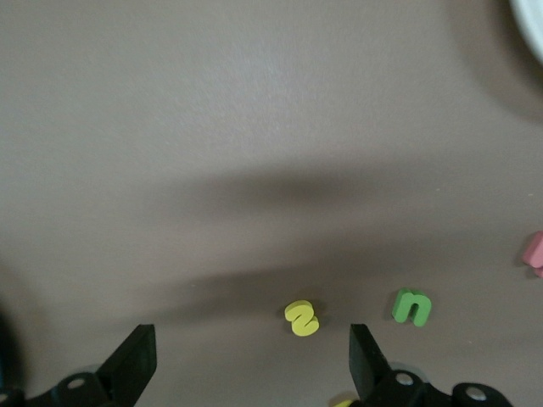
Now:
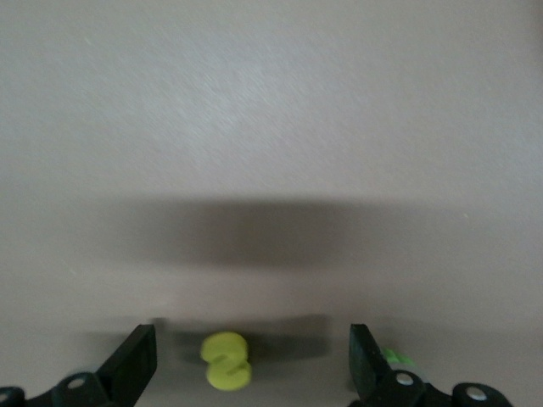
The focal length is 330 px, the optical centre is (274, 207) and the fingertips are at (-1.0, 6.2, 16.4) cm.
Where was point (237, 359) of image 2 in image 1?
[308, 315]
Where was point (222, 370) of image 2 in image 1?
[300, 324]
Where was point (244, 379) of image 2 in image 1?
[315, 327]
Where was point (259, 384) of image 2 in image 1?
[325, 327]
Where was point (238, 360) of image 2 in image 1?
[310, 316]
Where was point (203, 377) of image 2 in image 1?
[289, 330]
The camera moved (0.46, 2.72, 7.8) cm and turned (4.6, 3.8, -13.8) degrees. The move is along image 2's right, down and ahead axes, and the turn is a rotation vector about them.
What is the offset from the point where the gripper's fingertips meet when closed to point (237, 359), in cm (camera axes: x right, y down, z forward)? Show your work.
Same point in image 1: (308, 315)
Lens distortion: small, but the point shifts too little to triangulate reliably
Depth by eye: about 14.8 cm
Right of the camera = (x - centre x) * depth / focal length = (237 - 274) * 14.8 / 330 = -1.7 cm
Down from the camera = (y - centre y) * depth / focal length = (359 - 207) * 14.8 / 330 = 6.8 cm
From the fingertips = (right, down, depth) - fingertips = (-1.7, 6.8, 14.8) - (-1.0, 6.2, 16.4) = (-0.7, 0.6, -1.6) cm
Between the fingers? yes
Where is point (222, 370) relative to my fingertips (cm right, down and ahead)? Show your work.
Same point in image 1: (300, 324)
Lens distortion: small
With the camera's turn undone = (300, 324) rotated by (-4.6, -3.8, 13.8) degrees = (246, 355)
Shift in x = 246 - 222 = 24 px
Pixels from centre = 246 - 274 = -28 px
Depth = (focal length * move right - pixels from centre * move ahead) / shift = (330 * 0.46 - (-28) * 7.8) / 24 = (151.8 - (-218.4)) / 24 = 370.2 / 24 = 15.4 cm
Right of the camera = (x - centre x) * depth / focal length = (222 - 274) * 15.4 / 330 = -2.4 cm
Down from the camera = (y - centre y) * depth / focal length = (370 - 207) * 15.4 / 330 = 7.6 cm
From the fingertips = (right, down, depth) - fingertips = (-2.4, 7.6, 15.4) - (-1.0, 6.2, 16.4) = (-1.4, 1.4, -1.0) cm
Between the fingers? maybe
